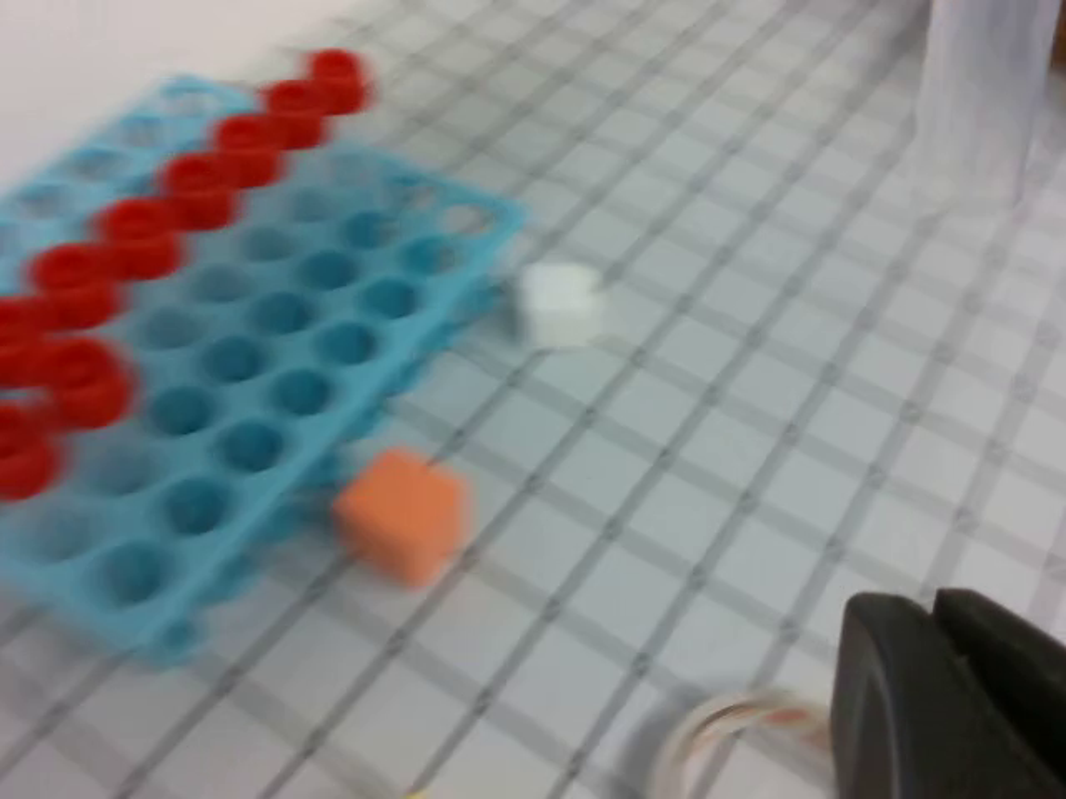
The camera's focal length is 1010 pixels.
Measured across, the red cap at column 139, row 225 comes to 2.6 centimeters.
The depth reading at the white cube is 48.8 centimeters.
